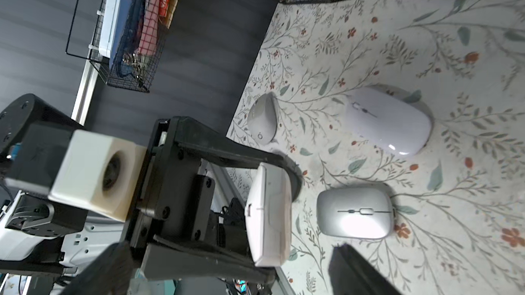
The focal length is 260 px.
### If the arm swaps the places of the silver mouse at pixel <354, 209> and the floral-printed table covering at pixel <497, 60>, which way does the floral-printed table covering at pixel <497, 60> travel in the image, right or left?
A) right
B) left
B

### Would the silver mouse at pixel <354, 209> have to move rightward in the image to sit directly above or below the floral-printed table covering at pixel <497, 60>?
A) no
B) yes
B

### Is the horizontal gap from the white mouse at pixel <379, 117> to the right edge bigger than half the image width?
A) no
B) yes
A

### If you read the image row by row starting at the top edge, which of the white mouse at pixel <379, 117> or the floral-printed table covering at pixel <497, 60> comes up first?
A) the white mouse
B) the floral-printed table covering
B

